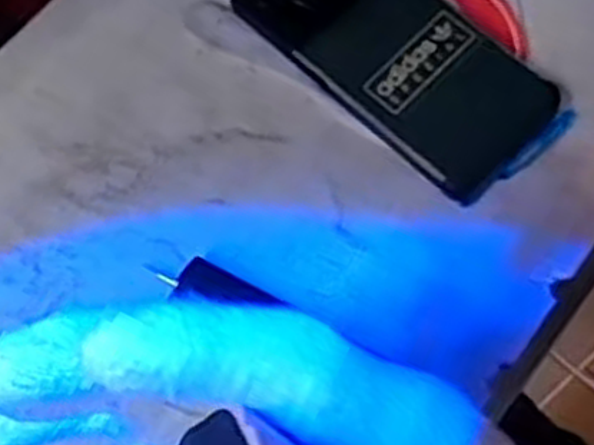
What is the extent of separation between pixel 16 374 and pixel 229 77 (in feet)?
1.068

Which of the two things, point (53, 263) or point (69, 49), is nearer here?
point (53, 263)

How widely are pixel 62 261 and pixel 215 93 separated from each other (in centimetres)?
11.7

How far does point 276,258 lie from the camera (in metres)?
0.510

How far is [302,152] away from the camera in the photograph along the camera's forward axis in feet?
1.756

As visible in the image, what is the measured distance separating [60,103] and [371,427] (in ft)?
1.092

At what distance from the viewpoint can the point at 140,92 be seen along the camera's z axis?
1.793 ft

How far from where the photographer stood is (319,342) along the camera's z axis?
25.3 cm

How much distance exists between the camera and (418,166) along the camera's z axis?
1.722ft

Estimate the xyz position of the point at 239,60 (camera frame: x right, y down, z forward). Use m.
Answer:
(-0.030, -0.084, 0.553)

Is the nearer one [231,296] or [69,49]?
[231,296]

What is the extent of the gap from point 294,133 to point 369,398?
29.7 centimetres

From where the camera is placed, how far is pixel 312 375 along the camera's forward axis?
24.8 centimetres

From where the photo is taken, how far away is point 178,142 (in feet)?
1.756

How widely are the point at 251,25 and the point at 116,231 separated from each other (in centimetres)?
13.1

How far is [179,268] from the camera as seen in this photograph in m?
0.505

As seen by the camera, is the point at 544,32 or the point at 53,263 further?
the point at 544,32

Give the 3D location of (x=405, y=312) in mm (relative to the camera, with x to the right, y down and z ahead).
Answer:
(51, 42, 509)

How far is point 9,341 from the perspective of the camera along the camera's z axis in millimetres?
244

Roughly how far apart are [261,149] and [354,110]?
0.050 meters

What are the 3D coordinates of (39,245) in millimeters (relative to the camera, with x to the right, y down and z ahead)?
(-122, 11, 504)
